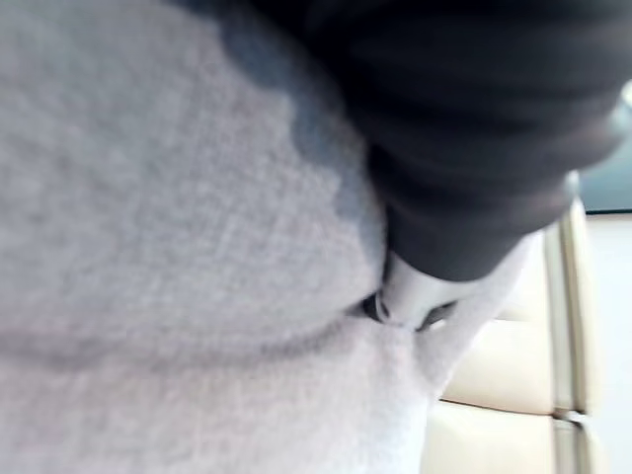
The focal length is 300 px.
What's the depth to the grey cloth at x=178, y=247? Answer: 2.3 in.
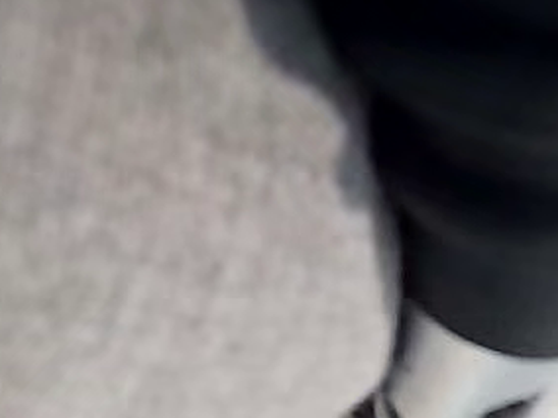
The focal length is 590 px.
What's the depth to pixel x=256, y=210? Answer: 2.9 in.
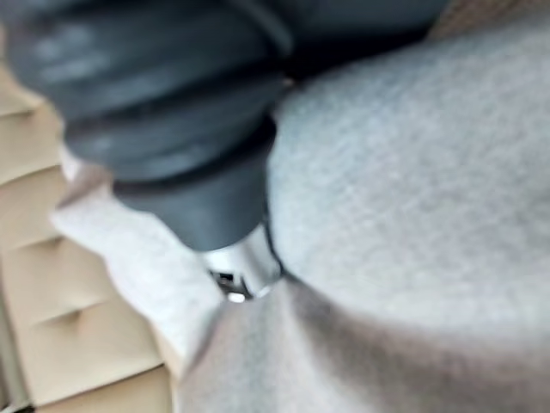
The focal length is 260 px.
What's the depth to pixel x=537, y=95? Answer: 2.4 in.
